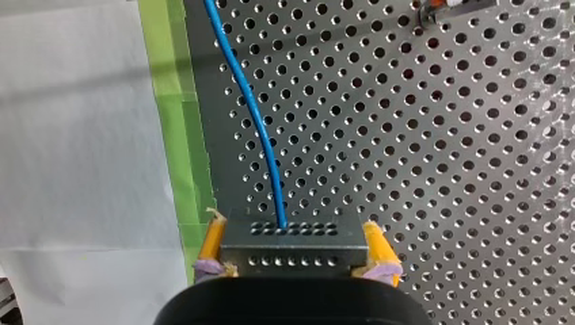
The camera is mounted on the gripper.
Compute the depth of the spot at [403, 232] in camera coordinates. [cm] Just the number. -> 36.3
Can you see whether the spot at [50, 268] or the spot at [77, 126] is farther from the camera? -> spot at [50, 268]
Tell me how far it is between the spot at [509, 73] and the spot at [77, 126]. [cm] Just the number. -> 39.1
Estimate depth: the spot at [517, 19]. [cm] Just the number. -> 29.9
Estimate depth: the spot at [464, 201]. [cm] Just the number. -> 34.4
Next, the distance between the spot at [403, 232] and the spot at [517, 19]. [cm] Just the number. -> 18.8
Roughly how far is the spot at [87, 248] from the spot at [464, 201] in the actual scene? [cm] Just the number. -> 39.3
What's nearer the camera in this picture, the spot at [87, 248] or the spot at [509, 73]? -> spot at [509, 73]
